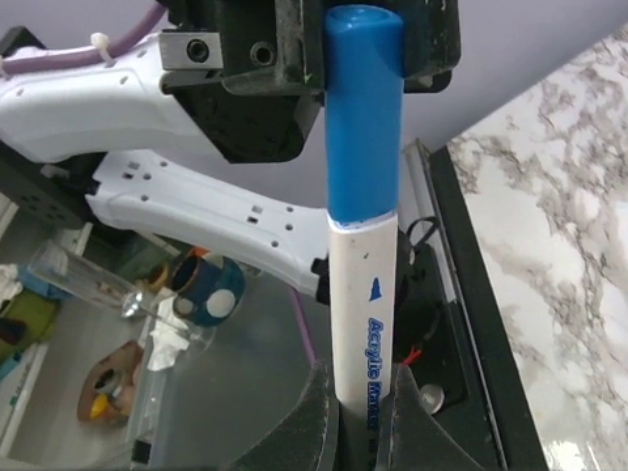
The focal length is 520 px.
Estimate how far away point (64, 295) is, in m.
2.00
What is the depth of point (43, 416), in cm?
221.3
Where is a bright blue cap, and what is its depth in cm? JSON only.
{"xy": [365, 83], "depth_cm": 7.2}
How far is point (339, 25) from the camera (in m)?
0.07
